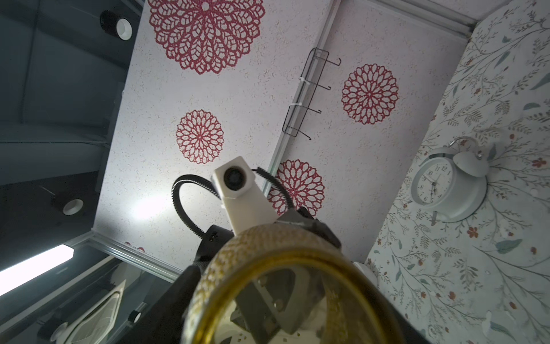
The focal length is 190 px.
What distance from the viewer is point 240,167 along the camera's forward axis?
0.182 metres

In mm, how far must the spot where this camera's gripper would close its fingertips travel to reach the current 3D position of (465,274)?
396

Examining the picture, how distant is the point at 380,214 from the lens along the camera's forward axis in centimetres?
63.2

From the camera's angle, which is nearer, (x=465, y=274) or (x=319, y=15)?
(x=465, y=274)

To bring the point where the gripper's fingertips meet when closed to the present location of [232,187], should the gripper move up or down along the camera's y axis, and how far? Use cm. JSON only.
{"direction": "up", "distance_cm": 3.3}

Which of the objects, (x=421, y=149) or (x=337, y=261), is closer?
(x=337, y=261)

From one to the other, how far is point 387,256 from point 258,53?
0.663 meters

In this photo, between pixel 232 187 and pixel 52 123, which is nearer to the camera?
pixel 232 187

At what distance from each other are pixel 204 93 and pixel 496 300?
768 mm

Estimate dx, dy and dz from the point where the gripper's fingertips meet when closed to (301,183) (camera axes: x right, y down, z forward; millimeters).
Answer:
(96, 1, 549)

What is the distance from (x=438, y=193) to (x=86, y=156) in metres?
3.145

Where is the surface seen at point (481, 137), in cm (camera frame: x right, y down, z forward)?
(40.1, -5.4, 36.8)

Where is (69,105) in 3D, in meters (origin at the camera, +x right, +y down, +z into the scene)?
(-2.413, -0.681, 2.270)

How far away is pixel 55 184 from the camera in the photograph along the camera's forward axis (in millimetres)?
2058

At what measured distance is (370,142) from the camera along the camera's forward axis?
2.009ft

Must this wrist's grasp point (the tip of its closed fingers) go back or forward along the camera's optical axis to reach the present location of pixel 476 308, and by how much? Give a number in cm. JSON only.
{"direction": "forward", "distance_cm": 18.7}

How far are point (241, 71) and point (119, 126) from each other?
471 millimetres

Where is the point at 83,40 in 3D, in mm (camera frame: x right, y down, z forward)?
(-2171, -1352, 2187)

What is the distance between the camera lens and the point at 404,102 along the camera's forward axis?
593 mm

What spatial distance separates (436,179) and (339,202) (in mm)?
292

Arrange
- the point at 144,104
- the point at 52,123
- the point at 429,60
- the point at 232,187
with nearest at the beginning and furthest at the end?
the point at 232,187 < the point at 429,60 < the point at 144,104 < the point at 52,123

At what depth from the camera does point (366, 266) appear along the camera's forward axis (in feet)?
1.841

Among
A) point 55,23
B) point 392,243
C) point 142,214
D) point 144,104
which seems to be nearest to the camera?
point 392,243

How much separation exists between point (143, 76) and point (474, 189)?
0.906 m

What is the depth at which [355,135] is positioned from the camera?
2.013 feet

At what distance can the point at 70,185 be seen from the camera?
85.39 inches

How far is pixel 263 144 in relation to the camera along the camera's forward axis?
642mm
